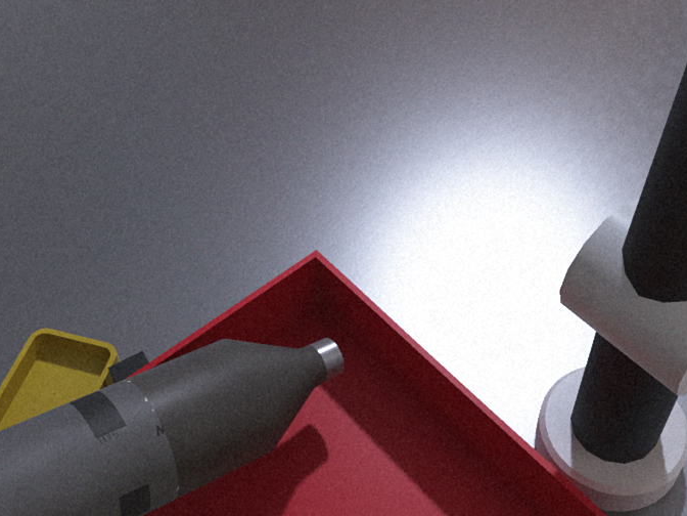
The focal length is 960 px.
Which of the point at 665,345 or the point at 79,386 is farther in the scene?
the point at 79,386

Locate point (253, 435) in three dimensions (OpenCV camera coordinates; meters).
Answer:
(-0.061, 0.120, 0.650)

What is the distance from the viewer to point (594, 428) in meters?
0.674

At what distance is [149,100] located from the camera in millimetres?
1006

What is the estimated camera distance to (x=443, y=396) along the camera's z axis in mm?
721

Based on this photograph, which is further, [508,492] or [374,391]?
[374,391]

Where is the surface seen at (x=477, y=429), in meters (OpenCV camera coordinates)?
(0.098, 0.124, 0.703)

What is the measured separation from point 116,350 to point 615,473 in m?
0.399

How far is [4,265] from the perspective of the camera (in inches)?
34.45

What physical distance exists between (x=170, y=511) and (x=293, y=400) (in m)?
0.135

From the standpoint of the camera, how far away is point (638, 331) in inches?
22.01

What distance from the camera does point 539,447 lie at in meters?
0.726

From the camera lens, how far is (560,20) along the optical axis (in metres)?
1.058

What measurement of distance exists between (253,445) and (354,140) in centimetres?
39.5

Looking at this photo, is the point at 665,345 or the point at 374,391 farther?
the point at 374,391

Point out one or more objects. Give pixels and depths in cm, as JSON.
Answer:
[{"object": "bottle", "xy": [129, 438], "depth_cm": 60.5}]

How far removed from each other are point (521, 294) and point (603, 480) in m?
0.196

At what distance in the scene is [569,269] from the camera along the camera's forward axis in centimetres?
58.2
